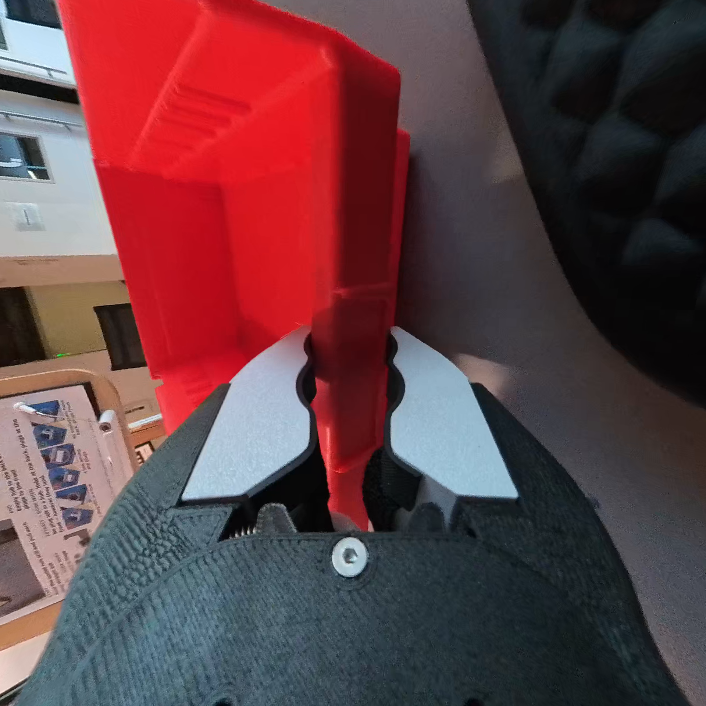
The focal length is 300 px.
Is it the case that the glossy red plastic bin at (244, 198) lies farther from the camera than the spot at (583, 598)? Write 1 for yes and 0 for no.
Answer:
1
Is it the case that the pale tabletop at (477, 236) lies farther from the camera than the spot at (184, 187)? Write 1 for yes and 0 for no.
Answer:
0
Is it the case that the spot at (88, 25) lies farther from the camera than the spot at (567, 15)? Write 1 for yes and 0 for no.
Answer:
1
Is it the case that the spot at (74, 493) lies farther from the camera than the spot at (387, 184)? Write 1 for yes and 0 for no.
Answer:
1
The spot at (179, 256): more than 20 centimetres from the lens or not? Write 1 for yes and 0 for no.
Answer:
1
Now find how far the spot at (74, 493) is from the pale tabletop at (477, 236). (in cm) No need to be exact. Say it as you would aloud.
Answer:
Fifty-three centimetres.
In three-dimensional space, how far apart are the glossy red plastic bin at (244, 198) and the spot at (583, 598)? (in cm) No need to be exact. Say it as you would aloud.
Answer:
Thirty centimetres.
